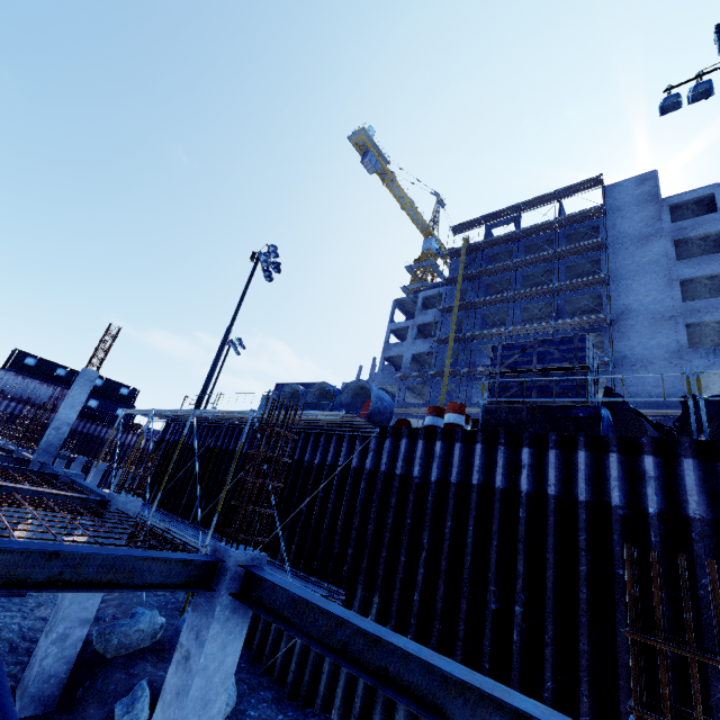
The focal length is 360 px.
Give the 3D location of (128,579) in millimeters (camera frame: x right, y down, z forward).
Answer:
(-2754, 2620, 4289)

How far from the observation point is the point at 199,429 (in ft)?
54.8

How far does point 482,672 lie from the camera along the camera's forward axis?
6328 millimetres

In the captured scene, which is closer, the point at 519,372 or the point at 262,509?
the point at 262,509

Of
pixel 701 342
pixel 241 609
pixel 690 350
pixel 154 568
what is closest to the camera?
pixel 154 568

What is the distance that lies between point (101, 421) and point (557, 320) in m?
47.6

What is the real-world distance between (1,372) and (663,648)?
4706cm

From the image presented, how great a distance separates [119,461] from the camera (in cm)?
3794

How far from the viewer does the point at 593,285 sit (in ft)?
105

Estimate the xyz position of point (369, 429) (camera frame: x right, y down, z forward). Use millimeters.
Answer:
(269, 1943, 10109)

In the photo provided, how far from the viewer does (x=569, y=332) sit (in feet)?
105

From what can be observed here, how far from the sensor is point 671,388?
84.7ft

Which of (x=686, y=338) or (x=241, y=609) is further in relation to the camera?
(x=686, y=338)

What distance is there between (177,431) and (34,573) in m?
15.4

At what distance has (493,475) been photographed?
7.73 m

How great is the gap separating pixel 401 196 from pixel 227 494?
59424 mm

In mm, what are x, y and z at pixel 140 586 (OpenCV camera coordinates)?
(-2656, 2738, 4348)

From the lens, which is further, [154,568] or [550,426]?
[550,426]

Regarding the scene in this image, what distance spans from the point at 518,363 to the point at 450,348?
27439 millimetres

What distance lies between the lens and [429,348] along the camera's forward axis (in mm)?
41125

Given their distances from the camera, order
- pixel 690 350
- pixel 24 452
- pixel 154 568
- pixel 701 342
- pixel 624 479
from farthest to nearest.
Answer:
pixel 701 342 → pixel 690 350 → pixel 24 452 → pixel 624 479 → pixel 154 568

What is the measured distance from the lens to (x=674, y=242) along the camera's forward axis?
30.8 meters

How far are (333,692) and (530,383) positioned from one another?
8315 mm
